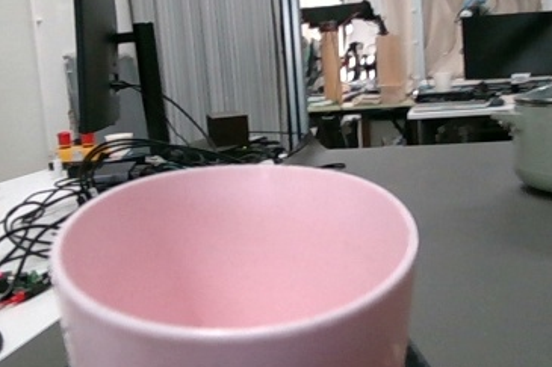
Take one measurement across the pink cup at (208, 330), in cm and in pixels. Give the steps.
Physical span ~ 5.8 cm
Endpoints: (65, 330), (406, 330)
Apparent span = 406 - 65 = 341 px
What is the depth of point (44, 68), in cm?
234.8
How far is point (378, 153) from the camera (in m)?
1.396
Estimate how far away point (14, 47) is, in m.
2.366
